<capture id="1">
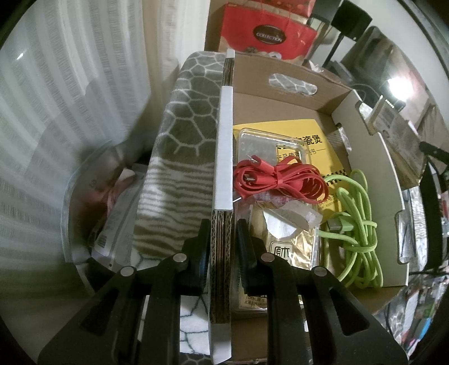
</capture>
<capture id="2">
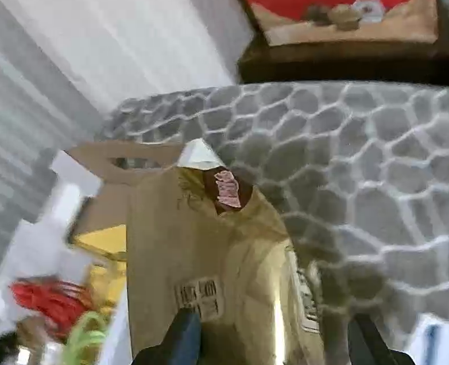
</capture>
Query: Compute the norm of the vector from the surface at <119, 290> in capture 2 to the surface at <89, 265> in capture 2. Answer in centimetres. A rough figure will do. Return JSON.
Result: {"result_cm": 5}
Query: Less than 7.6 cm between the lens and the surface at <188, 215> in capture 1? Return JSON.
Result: {"result": false}
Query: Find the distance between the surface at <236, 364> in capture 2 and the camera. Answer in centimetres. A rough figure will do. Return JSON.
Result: {"result_cm": 10}
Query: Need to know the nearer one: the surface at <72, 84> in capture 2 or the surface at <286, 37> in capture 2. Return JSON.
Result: {"result": "surface at <72, 84> in capture 2"}
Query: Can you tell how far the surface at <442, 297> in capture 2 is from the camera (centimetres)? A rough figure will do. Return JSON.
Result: {"result_cm": 16}
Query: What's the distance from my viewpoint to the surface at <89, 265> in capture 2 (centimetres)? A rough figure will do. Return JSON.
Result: {"result_cm": 30}
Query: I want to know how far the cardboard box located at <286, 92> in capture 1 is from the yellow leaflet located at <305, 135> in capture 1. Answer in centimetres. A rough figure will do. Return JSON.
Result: {"result_cm": 6}
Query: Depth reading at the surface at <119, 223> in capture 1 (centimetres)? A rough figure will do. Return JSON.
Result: {"result_cm": 33}
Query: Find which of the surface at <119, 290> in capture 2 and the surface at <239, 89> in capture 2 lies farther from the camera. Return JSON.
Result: {"result": "surface at <239, 89> in capture 2"}
